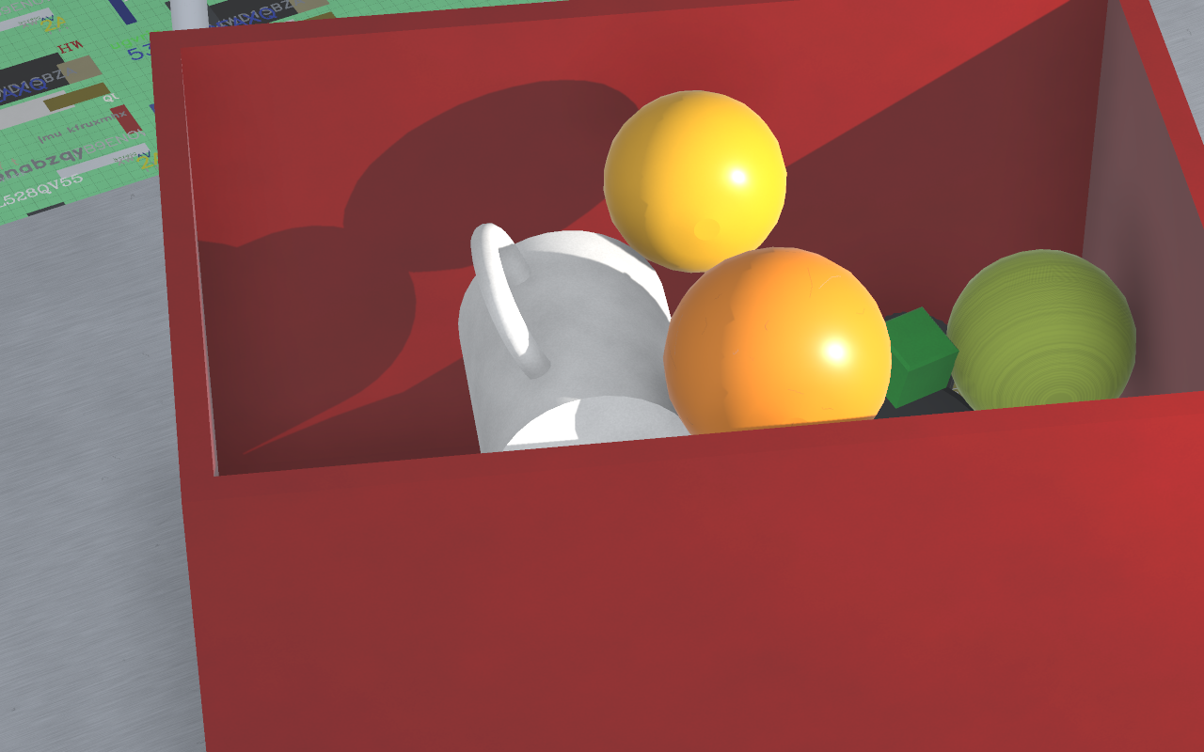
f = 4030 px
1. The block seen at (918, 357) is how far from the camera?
1.53 m
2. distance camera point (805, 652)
1.42 m
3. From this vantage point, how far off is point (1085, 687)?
1.45 m
